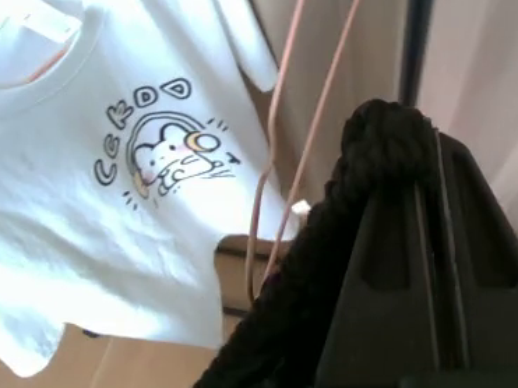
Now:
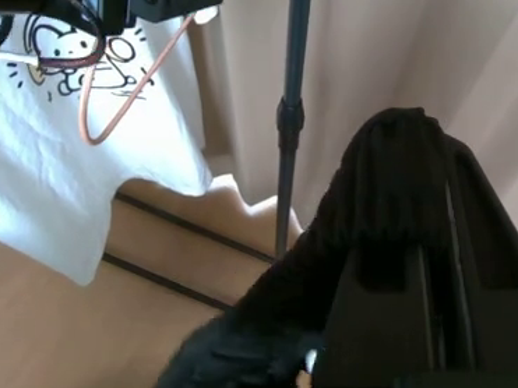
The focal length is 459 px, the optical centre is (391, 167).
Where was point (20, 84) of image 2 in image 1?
[135, 206]
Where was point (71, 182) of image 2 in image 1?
[188, 267]
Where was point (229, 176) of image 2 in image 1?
[303, 202]
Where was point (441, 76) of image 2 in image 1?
[513, 83]
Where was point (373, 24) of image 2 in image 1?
[436, 52]
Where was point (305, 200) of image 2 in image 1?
hidden
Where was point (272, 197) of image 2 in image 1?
hidden
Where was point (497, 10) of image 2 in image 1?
out of view
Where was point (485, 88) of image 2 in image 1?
out of view
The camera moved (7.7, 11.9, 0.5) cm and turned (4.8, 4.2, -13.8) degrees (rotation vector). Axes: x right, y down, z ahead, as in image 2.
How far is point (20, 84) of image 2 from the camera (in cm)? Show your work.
Same point in image 1: (135, 206)
Lens distortion: too large to triangulate
Depth ≈ 57.5 cm
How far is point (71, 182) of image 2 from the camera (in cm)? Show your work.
Same point in image 1: (188, 267)
Lens distortion: small
With the camera's turn undone = (188, 267) rotated by (-4.8, -4.2, 13.8) degrees = (118, 253)
Disparity in y = 253 − 182 = 71 px
Pixels from centre = 253 − 167 = 86 px
Depth = (focal length × move down − pixels from centre × move ahead) / disparity = (459 × 11.9 − 86 × 0.5) / 71 = (5462.1 − 43) / 71 = 5419.1 / 71 = 76.3 cm
